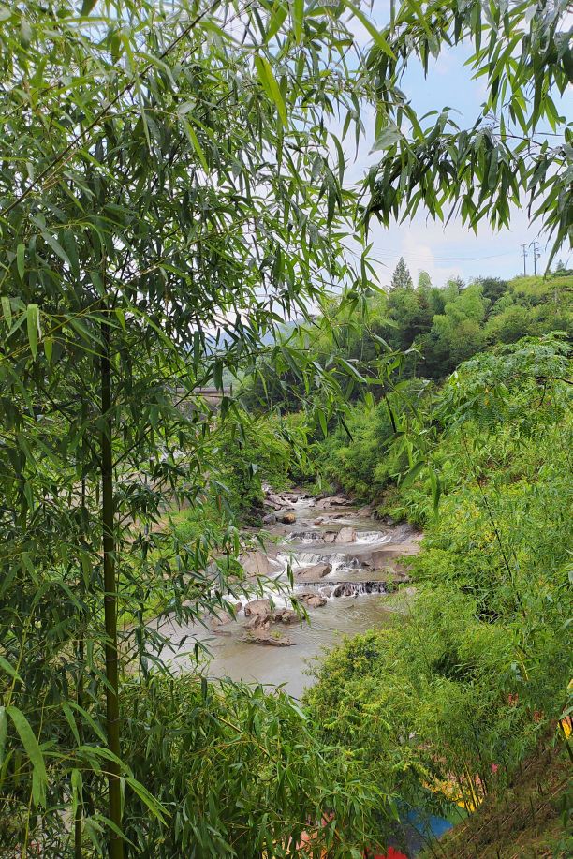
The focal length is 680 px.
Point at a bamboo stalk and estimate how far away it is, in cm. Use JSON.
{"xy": [109, 595], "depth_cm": 237.0}
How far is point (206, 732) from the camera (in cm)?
265.4
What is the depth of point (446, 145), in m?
2.506
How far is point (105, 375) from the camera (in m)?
2.427
